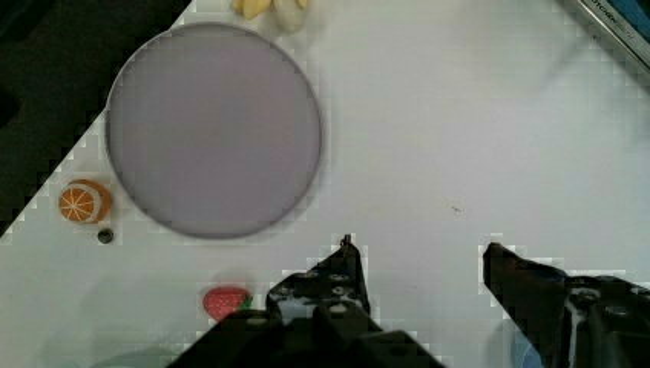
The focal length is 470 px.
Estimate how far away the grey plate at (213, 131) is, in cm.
47.4
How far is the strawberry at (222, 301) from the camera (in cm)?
47.0
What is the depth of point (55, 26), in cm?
121.3
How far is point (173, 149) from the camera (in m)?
0.478
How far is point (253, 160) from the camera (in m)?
0.486
